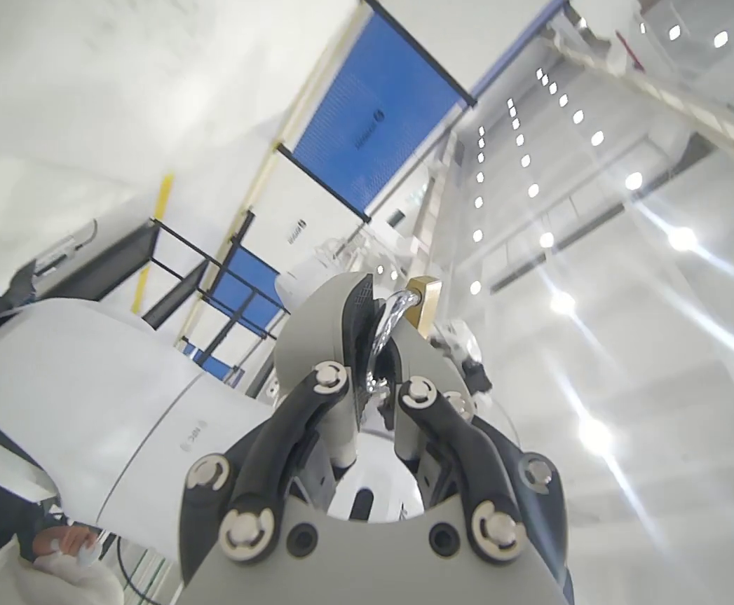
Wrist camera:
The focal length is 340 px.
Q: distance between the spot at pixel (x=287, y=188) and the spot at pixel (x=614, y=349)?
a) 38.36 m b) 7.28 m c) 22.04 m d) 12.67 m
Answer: b
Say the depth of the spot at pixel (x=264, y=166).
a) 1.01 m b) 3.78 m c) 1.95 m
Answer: b
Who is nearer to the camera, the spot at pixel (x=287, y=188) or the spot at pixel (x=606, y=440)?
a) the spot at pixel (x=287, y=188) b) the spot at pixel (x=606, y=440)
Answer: a
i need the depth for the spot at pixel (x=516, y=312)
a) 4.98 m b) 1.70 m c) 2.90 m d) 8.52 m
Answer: d
